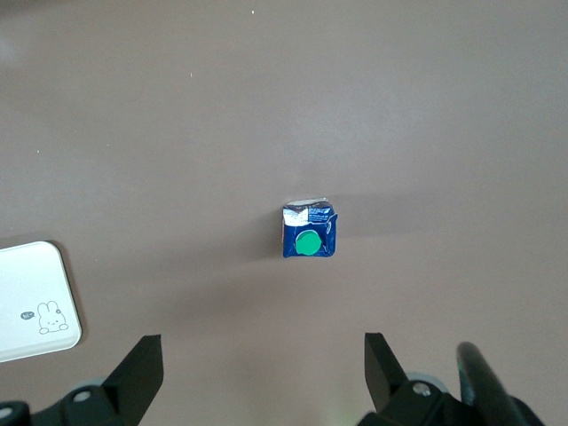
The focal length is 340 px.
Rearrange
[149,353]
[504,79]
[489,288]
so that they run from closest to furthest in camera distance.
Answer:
[149,353], [504,79], [489,288]

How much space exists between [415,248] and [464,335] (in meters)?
0.203

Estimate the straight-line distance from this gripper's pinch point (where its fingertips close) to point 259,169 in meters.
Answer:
0.497

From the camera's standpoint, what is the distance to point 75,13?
0.615 m

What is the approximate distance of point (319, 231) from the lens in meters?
0.448

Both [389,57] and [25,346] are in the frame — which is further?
[25,346]

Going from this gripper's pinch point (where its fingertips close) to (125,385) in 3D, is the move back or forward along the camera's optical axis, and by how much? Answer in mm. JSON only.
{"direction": "back", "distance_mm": 48}

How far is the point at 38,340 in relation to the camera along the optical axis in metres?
0.680

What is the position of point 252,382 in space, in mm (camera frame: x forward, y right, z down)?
(688, -68, 339)

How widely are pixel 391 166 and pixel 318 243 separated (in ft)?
0.887

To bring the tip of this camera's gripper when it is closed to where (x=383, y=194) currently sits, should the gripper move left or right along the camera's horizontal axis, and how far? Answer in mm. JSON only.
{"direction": "right", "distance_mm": 192}

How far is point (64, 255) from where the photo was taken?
666 millimetres

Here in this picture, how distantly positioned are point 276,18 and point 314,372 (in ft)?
2.207

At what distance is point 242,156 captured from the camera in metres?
0.637

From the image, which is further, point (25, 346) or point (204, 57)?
point (25, 346)

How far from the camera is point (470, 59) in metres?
0.607

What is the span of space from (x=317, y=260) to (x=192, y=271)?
0.795 ft

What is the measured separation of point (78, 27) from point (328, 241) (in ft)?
1.954

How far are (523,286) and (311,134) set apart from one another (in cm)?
49.7

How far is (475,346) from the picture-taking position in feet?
2.180

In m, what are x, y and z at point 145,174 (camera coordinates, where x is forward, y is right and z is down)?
(0.645, -0.266, -0.075)

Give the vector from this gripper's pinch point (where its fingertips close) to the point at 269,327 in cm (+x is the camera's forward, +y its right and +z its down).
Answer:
(50.9, -2.2, 16.1)

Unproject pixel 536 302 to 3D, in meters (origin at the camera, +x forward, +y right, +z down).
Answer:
(0.654, 0.482, 0.169)

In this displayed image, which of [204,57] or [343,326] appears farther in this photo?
[343,326]

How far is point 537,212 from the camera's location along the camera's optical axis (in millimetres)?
635

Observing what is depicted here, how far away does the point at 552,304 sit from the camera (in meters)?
0.654

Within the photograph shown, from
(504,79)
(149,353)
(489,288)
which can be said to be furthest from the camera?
(489,288)
